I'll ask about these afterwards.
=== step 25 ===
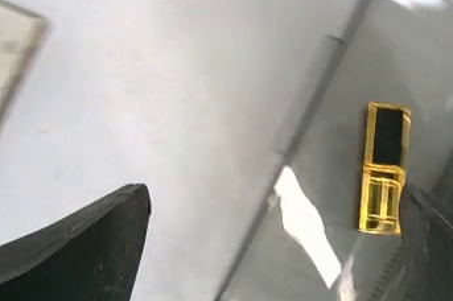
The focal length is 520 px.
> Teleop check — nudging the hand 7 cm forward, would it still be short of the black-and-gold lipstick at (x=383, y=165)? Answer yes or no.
yes
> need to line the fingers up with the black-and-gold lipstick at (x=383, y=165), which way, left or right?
right
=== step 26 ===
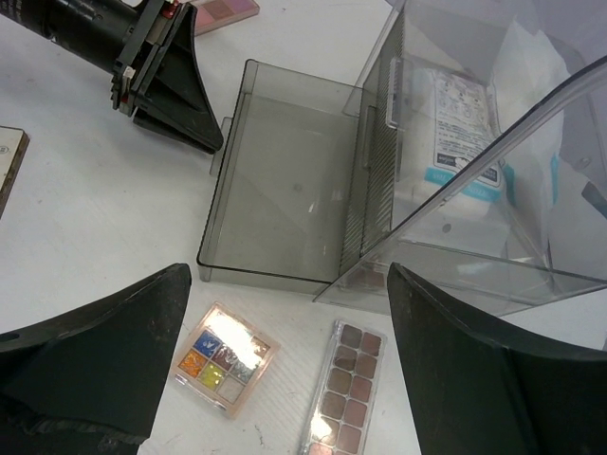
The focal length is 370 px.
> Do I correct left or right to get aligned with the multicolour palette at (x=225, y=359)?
left
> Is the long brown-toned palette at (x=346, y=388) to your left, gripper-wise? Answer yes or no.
no
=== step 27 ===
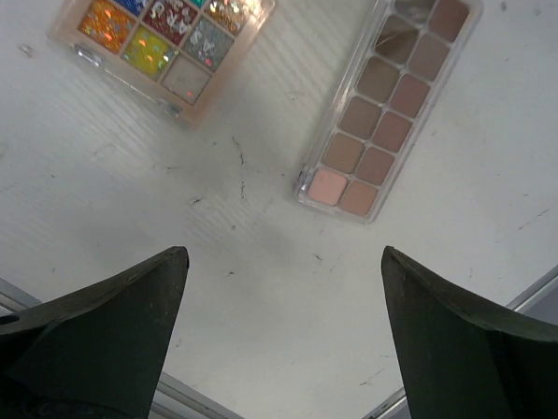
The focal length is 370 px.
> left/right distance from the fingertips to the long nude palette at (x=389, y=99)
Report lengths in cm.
right by 5.4 cm
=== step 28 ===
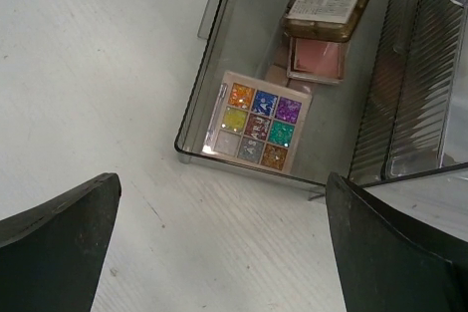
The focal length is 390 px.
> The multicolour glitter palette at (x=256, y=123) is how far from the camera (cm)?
approx. 30.4 cm
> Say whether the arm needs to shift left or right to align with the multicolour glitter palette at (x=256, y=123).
right
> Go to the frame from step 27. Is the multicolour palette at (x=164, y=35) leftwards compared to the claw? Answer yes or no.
yes
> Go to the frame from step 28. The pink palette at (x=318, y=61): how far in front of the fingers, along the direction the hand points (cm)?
approx. 17.1 cm
